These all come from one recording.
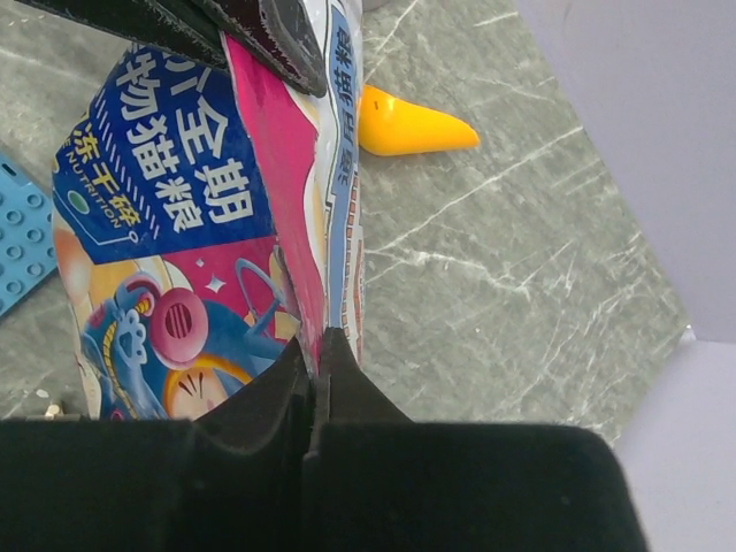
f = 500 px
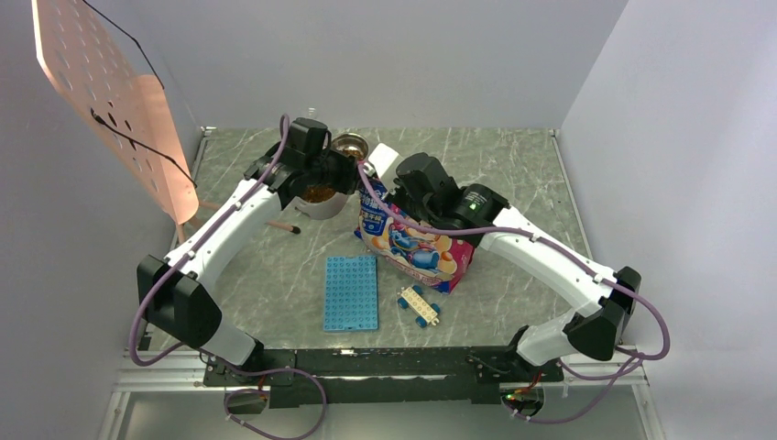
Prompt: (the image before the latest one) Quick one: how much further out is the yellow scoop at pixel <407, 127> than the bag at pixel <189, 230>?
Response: 9.1 in, approximately.

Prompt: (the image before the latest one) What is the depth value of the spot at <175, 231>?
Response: Depth: 7.3 in.

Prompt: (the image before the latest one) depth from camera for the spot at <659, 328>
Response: The depth is 26.5 in.

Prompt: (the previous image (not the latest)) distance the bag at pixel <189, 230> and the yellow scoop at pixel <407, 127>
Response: ~10.7 in

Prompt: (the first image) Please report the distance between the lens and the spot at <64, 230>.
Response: Roughly 8.8 in from the viewpoint.

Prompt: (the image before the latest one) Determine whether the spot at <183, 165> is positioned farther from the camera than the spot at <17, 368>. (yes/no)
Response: No.

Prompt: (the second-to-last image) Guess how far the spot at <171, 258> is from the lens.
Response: 7.5 in from the camera.

